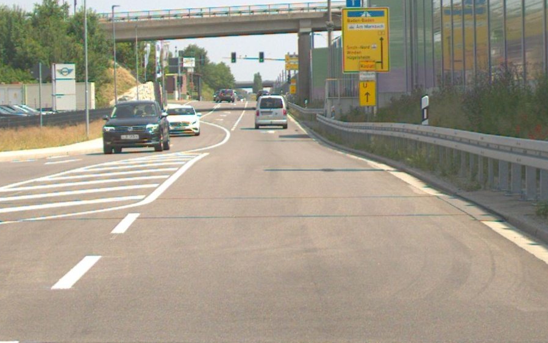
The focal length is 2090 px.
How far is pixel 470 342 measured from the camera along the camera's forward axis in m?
11.6

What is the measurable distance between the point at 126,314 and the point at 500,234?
7830 mm

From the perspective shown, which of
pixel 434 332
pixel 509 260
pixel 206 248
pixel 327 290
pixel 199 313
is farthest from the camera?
pixel 206 248

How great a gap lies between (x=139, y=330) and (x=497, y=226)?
949 cm

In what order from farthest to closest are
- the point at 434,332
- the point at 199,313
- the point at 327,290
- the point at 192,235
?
the point at 192,235 > the point at 327,290 > the point at 199,313 > the point at 434,332

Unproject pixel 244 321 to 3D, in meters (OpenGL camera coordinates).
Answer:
(-0.18, -0.91, -12.92)

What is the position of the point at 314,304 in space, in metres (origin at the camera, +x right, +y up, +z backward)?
(0.27, -0.87, -13.85)

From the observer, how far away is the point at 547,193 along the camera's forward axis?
81.3 ft

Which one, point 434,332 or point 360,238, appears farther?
point 360,238

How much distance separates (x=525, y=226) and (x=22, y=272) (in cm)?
686

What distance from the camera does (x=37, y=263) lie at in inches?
679

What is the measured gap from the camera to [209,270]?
16669mm

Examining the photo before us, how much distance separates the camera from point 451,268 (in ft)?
54.7

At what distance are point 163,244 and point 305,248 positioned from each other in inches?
56.7

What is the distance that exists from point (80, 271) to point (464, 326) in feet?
15.9

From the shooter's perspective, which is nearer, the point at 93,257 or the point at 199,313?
the point at 199,313

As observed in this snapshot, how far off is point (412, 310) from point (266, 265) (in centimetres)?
366

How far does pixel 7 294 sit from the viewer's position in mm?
14612

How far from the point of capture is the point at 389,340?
467 inches

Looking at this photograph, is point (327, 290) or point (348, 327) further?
point (327, 290)

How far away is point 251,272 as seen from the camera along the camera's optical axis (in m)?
16.4

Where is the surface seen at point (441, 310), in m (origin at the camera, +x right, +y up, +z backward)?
(1.08, -0.89, -13.46)

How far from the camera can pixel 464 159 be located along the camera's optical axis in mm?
36900
